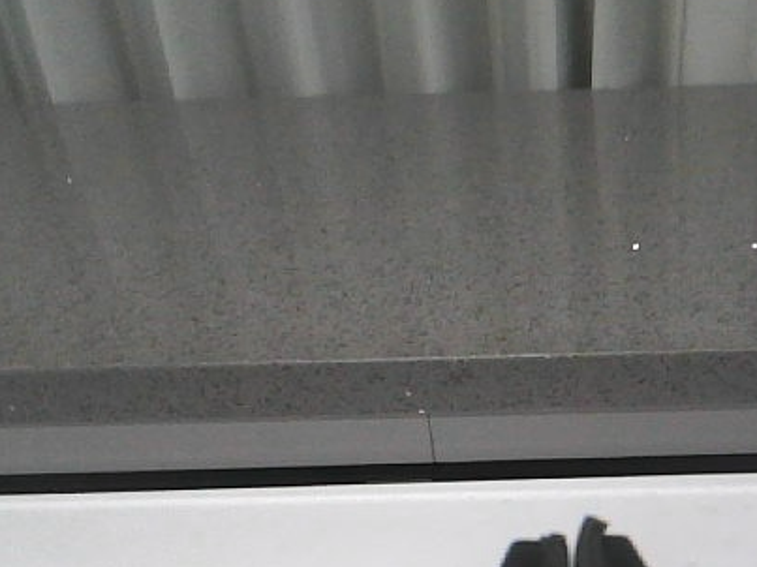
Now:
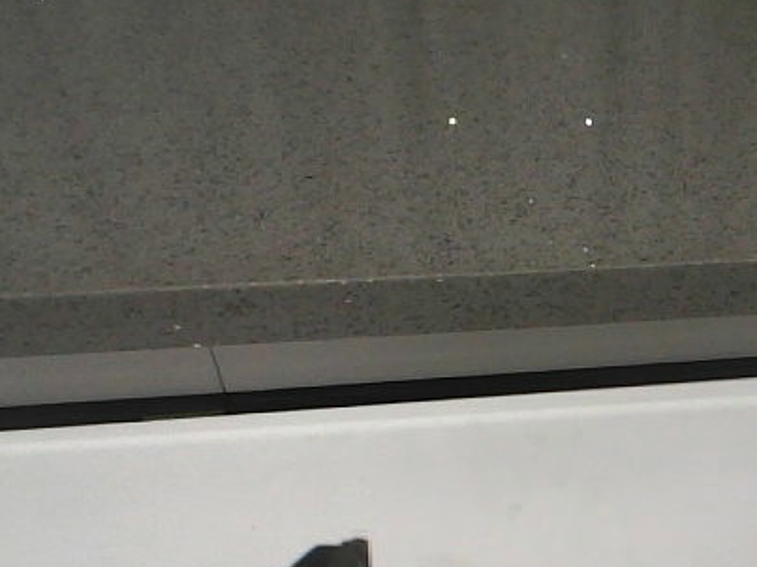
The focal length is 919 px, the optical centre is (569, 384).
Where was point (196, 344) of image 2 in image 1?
[421, 410]
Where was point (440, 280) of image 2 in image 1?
[629, 356]
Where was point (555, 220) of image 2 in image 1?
[728, 314]
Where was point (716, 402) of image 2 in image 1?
out of view
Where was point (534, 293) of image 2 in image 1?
[711, 371]
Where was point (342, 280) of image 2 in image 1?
[547, 354]
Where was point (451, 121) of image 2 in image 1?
[635, 246]
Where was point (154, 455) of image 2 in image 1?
[376, 508]
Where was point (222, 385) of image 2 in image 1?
[433, 454]
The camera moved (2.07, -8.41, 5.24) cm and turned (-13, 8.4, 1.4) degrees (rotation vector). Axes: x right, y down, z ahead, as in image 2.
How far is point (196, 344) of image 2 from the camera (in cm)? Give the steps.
Match in image 1: (421, 410)
Lens distortion: small
With the camera's turn undone = (421, 410) rotated by (13, -8.4, -1.4) degrees = (272, 201)
Shift in y = 201 − 344 = -143 px
Pixels from centre = 201 − 384 = -183 px
Depth = (focal length × move down − pixels from centre × move ahead) / shift = (919 × (-8.41) − (-183) × 5.24) / (-143) = (-7728.79 − (-958.92)) / (-143) = -6769.87 / (-143) = 47.3 cm
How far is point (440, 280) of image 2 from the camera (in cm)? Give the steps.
Match in image 1: (629, 356)
Lens distortion: small
With the camera's turn undone = (629, 356) rotated by (13, -8.4, -1.4) degrees = (490, 142)
Shift in y = 142 − 280 = -138 px
Pixels from centre = 142 − 384 = -242 px
Depth = (focal length × move down − pixels from centre × move ahead) / shift = (919 × (-8.41) − (-242) × 5.24) / (-138) = (-7728.79 − (-1268.08)) / (-138) = -6460.71 / (-138) = 46.8 cm
